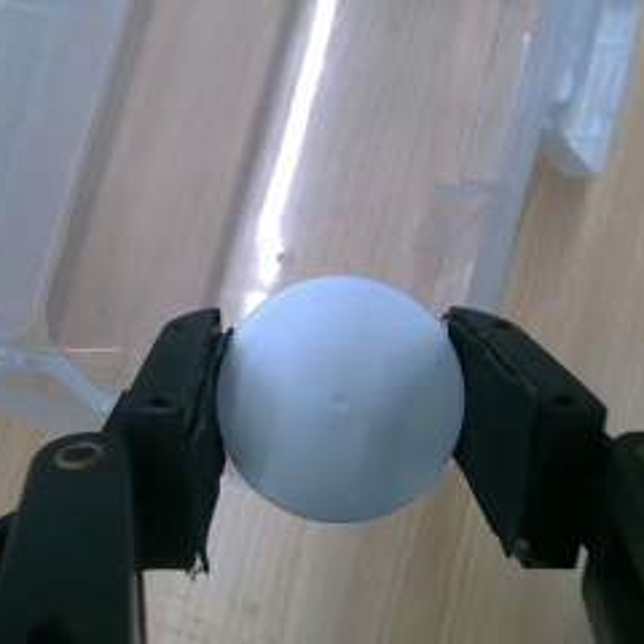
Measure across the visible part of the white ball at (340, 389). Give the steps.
True size ≈ 3.8 cm
Edge pixels: (340, 277), (340, 519)
Size in the image = 519 − 277 = 242 px
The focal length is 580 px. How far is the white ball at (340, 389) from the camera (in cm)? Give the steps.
Depth = focal length × true size / size in the image = 580 × 3.8 / 242 = 9.1 cm
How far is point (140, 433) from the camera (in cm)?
7.4
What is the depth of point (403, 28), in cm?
26.6
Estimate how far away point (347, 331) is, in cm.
9.1
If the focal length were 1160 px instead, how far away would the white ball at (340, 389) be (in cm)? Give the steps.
Depth = focal length × true size / size in the image = 1160 × 3.8 / 242 = 18.2 cm
